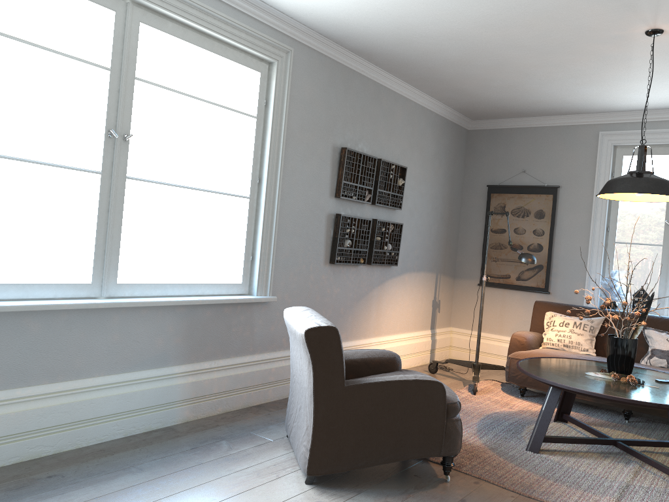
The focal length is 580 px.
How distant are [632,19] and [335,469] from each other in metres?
3.19

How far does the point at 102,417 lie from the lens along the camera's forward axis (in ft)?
10.3

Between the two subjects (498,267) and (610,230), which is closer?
(610,230)

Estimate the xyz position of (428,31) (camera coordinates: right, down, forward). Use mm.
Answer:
(665, -1517, 4079)

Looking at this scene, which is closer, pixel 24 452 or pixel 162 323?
pixel 24 452

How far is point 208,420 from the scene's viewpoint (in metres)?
3.68

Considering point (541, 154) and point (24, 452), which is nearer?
point (24, 452)

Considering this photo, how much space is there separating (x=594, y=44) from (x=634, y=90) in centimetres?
123

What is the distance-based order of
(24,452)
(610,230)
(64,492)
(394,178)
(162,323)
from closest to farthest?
(64,492), (24,452), (162,323), (394,178), (610,230)

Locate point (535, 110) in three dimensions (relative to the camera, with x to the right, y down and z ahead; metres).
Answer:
(2.06, -1.40, 5.94)

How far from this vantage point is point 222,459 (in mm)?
3063

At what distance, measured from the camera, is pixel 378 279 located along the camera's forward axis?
5390 mm

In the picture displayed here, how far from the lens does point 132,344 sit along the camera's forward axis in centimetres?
331

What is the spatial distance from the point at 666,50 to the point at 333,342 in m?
3.19

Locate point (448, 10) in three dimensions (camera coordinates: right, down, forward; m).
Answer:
(0.73, -1.51, 3.69)

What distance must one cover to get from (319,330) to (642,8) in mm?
2692

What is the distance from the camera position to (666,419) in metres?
4.75

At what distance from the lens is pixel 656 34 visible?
372 cm

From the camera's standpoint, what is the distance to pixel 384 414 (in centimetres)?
288

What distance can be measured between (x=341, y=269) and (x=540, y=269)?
2445 mm

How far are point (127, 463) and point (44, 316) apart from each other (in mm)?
844

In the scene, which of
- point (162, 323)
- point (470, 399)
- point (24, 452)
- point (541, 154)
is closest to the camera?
point (24, 452)

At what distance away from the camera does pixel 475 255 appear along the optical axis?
260 inches
